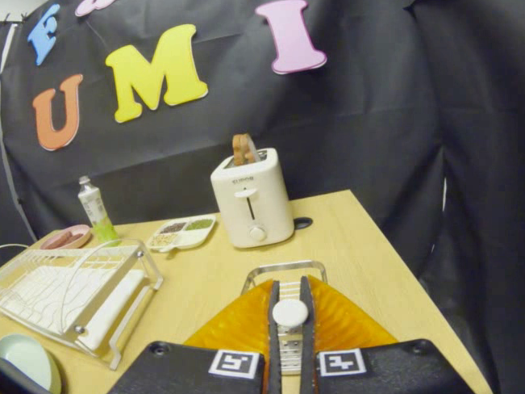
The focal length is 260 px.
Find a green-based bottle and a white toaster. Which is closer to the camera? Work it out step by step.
Green-based bottle: pixel (89, 197), depth: about 48.8 cm
White toaster: pixel (255, 207), depth: about 41.0 cm
Depths: 41.0 < 48.8
Closer to the camera: white toaster
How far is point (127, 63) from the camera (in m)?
0.641
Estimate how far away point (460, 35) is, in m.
0.440
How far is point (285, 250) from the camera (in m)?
0.405
